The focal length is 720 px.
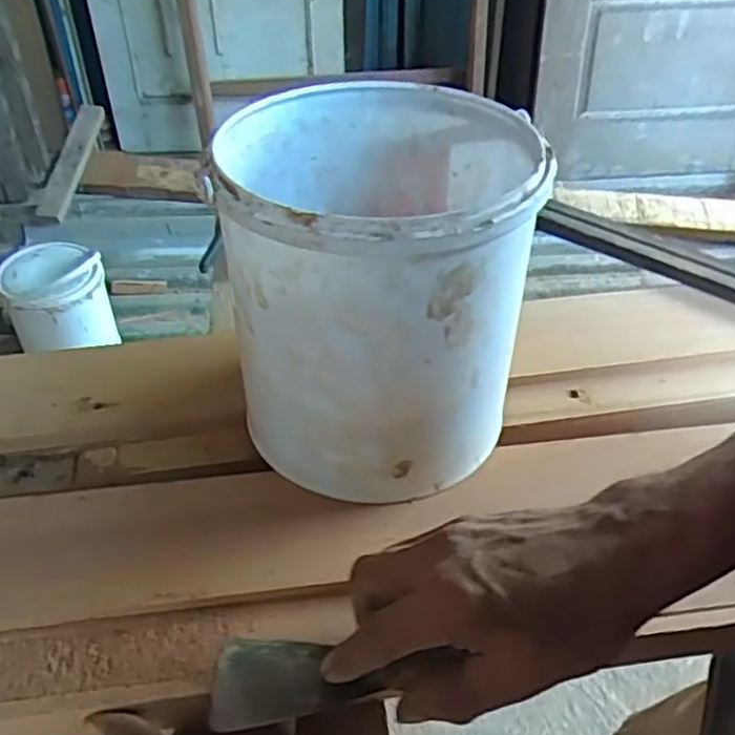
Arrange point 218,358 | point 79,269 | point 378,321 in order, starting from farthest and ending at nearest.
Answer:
point 79,269, point 218,358, point 378,321

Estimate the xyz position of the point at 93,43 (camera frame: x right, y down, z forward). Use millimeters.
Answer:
(-945, -1119, 2510)

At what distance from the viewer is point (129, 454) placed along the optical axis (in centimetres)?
48.1

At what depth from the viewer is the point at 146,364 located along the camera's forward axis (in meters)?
0.520

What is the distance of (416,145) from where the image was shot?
47.2cm

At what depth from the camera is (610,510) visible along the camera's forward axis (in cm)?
32.3

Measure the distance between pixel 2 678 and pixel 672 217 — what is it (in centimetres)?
187.7

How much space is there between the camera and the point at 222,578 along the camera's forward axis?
39.7 centimetres

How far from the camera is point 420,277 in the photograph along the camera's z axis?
0.332m

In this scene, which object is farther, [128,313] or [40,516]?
[128,313]

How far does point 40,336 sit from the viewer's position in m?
1.296

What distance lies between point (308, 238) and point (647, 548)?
0.198 metres

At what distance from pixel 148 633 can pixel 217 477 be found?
0.348 ft

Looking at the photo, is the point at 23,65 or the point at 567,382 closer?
the point at 567,382

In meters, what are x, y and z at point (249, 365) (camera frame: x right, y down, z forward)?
(-0.069, -0.001, 0.421)

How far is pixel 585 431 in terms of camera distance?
508 mm

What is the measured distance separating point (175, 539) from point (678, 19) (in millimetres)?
2736

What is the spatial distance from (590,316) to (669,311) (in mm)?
68

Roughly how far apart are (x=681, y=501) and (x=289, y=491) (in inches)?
8.91

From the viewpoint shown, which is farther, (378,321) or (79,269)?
(79,269)

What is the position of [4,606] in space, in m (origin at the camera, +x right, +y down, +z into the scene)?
(-0.196, 0.129, 0.391)

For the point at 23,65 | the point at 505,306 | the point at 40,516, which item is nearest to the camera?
the point at 505,306

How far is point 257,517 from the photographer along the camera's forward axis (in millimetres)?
426
